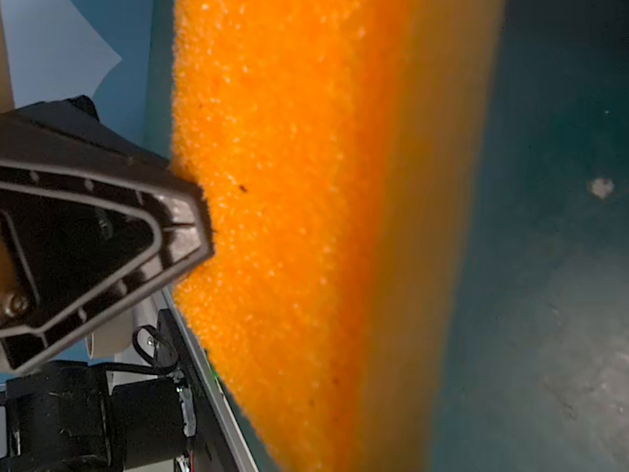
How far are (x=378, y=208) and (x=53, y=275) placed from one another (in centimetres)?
10.0

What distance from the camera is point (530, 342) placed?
0.192 meters

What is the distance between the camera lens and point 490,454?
210mm

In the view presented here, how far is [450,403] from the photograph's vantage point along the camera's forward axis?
0.736 feet

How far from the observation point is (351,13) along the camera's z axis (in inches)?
2.75

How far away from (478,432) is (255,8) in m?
0.174

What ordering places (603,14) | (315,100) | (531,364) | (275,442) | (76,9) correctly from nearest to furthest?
(315,100)
(275,442)
(603,14)
(531,364)
(76,9)

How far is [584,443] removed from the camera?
18.0 cm

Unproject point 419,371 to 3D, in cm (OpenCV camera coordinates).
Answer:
(1.5, 1.9, 8.9)

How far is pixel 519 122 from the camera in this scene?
7.38 inches

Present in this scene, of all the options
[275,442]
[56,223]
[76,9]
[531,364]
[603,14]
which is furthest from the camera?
[76,9]

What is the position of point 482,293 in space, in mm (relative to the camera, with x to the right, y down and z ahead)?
(57, 17, 207)

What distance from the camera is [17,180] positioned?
0.123 meters

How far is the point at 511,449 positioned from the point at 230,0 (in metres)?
0.171

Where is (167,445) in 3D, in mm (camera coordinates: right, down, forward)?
(-120, 155, 442)

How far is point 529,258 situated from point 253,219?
12.1 centimetres

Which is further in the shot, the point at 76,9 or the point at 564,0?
the point at 76,9

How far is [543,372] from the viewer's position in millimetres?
190

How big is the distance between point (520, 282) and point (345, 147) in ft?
0.445

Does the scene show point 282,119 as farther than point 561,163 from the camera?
No

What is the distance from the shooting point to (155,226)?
0.116 m
